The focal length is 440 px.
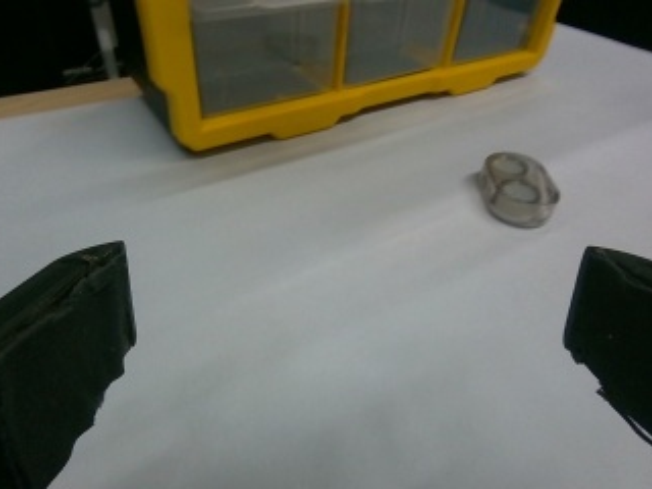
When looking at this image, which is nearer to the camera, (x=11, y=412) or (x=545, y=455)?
(x=11, y=412)

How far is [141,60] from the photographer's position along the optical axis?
293mm

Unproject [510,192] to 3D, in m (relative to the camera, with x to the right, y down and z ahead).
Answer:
(0.116, -0.033, 0.283)

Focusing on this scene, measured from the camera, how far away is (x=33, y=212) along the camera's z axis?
259mm

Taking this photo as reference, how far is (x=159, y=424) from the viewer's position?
17.2 centimetres

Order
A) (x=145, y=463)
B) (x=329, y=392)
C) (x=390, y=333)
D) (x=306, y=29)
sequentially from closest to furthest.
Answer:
1. (x=145, y=463)
2. (x=329, y=392)
3. (x=390, y=333)
4. (x=306, y=29)

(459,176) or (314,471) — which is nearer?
(314,471)

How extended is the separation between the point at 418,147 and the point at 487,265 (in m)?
0.131

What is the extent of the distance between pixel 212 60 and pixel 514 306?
0.237 m

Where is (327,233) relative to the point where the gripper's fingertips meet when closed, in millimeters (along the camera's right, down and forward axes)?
(-4, -14, 152)

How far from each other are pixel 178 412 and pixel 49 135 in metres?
0.263

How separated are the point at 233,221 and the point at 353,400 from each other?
13.3cm

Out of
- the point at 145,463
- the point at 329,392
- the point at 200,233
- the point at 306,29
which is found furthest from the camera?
the point at 306,29

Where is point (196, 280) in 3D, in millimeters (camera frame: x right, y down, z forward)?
(-68, 19, 230)

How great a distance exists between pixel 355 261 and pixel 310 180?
8.3 cm

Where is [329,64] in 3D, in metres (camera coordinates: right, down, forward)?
(0.002, -0.140, 0.343)

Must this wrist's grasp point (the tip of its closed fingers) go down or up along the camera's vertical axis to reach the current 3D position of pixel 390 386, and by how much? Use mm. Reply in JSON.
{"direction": "down", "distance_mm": 54}

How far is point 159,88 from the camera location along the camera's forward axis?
27.6cm

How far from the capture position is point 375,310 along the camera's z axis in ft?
0.736

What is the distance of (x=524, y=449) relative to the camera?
0.583 feet

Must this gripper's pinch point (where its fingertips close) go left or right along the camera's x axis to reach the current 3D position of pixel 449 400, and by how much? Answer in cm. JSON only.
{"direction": "right", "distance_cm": 4.8}

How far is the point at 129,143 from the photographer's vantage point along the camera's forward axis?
0.326m

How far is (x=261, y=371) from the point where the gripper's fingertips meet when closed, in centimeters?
9.9

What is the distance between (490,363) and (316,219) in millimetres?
128

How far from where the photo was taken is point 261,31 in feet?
0.969

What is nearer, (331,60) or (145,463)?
(145,463)

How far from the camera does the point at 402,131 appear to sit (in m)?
0.370
